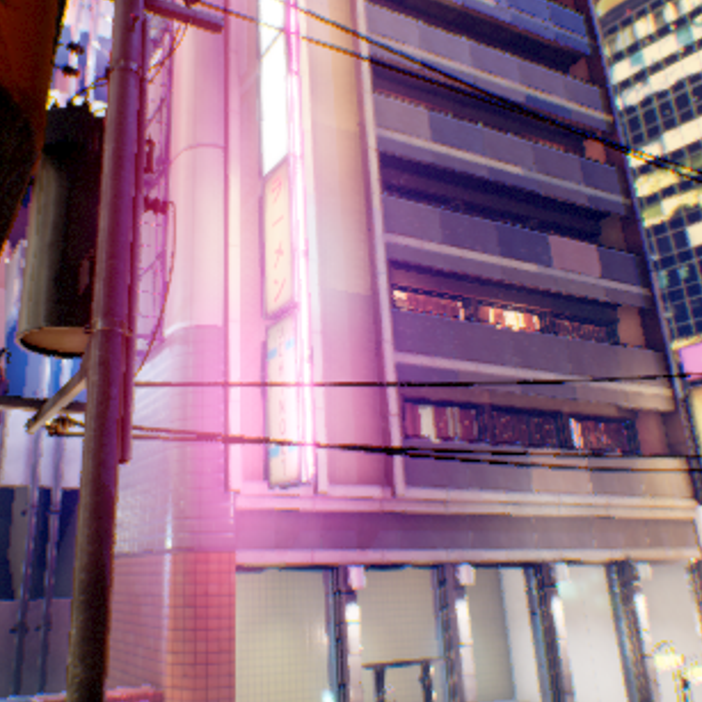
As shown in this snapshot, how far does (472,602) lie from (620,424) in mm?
8062

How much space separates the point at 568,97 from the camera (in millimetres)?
24691

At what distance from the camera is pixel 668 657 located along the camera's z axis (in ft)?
62.1

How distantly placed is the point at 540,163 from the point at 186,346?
13.2 meters

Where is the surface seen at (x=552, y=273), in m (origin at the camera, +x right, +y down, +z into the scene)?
(5.63, -2.33, 21.73)

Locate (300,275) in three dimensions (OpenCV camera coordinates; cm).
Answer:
(-109, -160, 1494)

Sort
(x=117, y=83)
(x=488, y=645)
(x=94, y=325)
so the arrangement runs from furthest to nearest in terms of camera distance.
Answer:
(x=488, y=645)
(x=117, y=83)
(x=94, y=325)

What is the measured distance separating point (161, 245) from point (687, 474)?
16103mm

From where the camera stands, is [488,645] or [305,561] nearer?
[305,561]

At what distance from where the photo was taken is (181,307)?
1568 cm

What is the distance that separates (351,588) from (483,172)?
12.1 meters

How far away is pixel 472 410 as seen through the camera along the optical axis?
2092 cm

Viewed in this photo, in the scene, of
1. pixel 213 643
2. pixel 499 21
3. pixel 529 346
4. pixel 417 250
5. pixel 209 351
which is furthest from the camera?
pixel 499 21

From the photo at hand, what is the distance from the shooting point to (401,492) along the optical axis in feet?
54.6

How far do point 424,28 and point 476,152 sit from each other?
13.7 feet

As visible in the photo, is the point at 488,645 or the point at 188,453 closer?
the point at 188,453

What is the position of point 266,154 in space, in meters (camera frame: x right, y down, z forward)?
(-2.03, -4.66, 16.72)

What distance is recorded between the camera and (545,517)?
63.3 feet

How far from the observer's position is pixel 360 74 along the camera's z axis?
64.4ft

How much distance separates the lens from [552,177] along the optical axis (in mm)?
23037

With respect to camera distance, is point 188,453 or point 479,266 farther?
point 479,266

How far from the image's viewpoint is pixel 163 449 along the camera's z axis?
604 inches

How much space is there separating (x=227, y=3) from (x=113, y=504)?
1710cm
